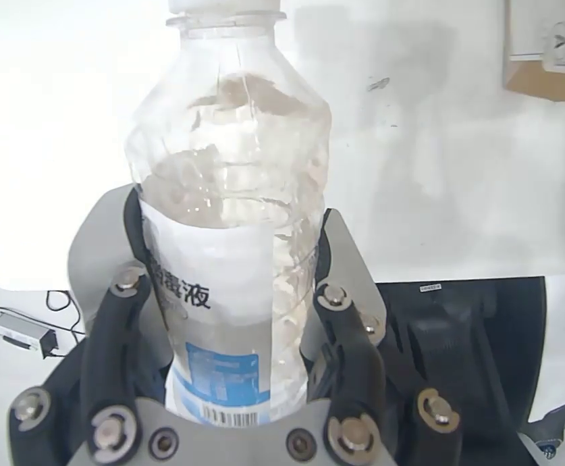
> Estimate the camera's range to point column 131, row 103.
22.4 cm
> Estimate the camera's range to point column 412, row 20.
18.5 cm
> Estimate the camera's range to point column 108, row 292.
8.2 cm
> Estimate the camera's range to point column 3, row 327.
124.1 cm
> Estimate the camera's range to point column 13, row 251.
30.1 cm
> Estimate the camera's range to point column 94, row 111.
22.8 cm
